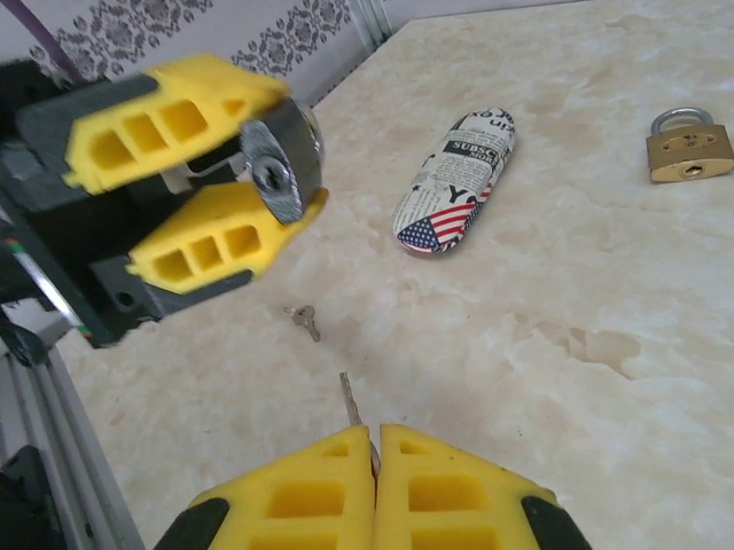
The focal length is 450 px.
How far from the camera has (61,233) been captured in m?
0.143

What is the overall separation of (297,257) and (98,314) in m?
0.298

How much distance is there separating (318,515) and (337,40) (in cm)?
81.3

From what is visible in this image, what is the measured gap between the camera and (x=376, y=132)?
541mm

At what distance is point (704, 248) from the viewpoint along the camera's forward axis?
0.910 ft

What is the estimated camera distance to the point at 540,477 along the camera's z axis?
9.26 inches

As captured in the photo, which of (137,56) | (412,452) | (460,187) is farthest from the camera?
(137,56)

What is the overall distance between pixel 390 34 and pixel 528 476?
759mm

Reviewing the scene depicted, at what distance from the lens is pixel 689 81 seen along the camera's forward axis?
375 mm

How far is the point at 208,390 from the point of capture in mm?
379

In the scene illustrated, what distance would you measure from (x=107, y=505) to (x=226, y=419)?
12.2 centimetres

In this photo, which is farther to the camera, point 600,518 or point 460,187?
point 460,187

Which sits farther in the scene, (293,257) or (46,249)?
(293,257)

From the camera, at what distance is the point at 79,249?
14.9cm

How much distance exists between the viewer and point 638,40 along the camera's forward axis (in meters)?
0.441

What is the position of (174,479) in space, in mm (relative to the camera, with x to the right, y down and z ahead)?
(-143, 149, 333)

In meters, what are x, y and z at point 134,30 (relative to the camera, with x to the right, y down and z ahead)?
(-0.293, -0.315, 0.562)
